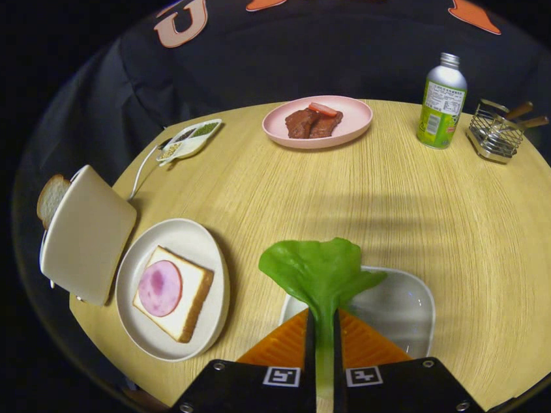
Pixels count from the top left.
how far away is the leafy greens @ (319, 269) from the camera in this shot
Answer in mm. 154 mm
Measure the leafy greens @ (319, 269) to the spot at pixel (392, 337), straight line. Answer in mm. 102 mm
What's the depth to the spot at pixel (328, 155) (mm)? 320 mm
From where this photo was taken, how far away is the spot at pixel (381, 213) (mm)? 227 mm
In terms of depth, which comes first from the camera: the spot at pixel (248, 195) or the spot at pixel (299, 362)? the spot at pixel (299, 362)
